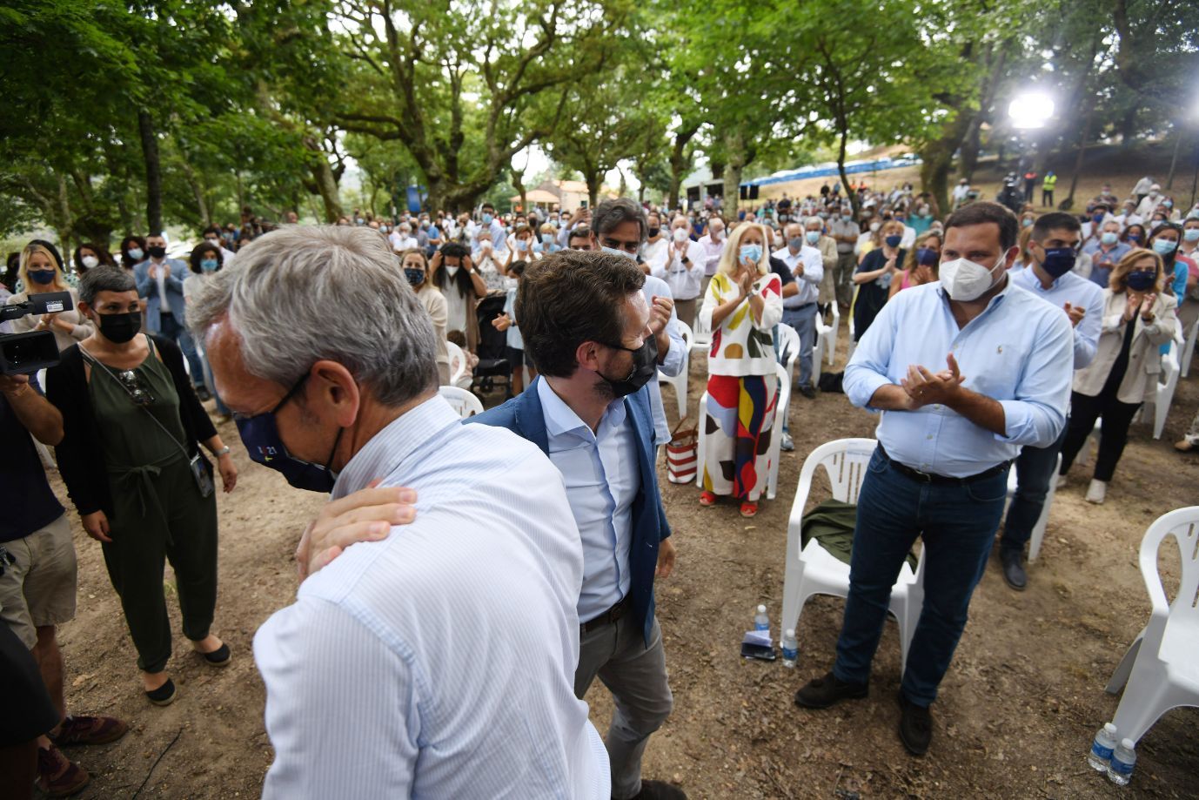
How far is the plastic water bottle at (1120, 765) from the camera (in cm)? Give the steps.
Opposite edges: (1130, 739), (1116, 784)
Actual size ≈ 19.5 cm
Size in pixels = sqrt((1130 - 1116)^2 + (784 - 739)^2) = 47 px
Focal length ≈ 580 px
Distance from the camera = focal length * actual size / size in pixels = 580 * 19.5 / 47 = 240.6 cm
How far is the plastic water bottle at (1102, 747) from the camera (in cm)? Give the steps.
Opposite edges: (1112, 723), (1095, 770)
Actual size ≈ 21.2 cm
Size in pixels = sqrt((1112 - 1095)^2 + (770 - 723)^2) = 50 px
Distance from the camera = focal length * actual size / size in pixels = 580 * 21.2 / 50 = 245.9 cm
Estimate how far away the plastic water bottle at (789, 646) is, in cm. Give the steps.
Opposite edges: (789, 628), (789, 667)
Actual size ≈ 20.7 cm
Size in pixels = 667 - 628 = 39 px
Distance from the camera = focal length * actual size / size in pixels = 580 * 20.7 / 39 = 307.8 cm
